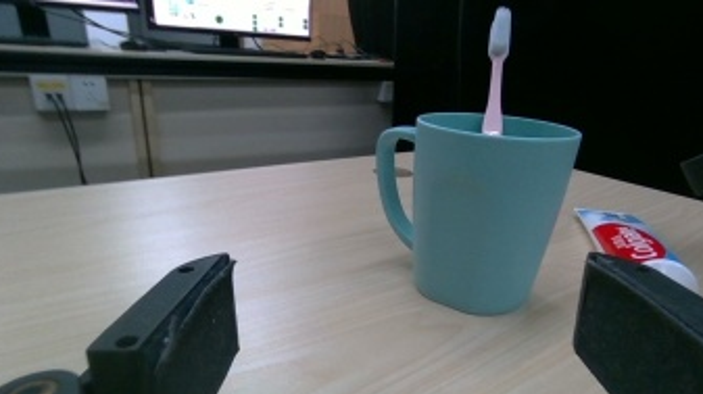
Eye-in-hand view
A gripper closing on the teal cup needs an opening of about 111 mm.
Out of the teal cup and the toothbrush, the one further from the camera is the toothbrush.
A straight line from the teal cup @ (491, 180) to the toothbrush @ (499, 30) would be 126 mm long.
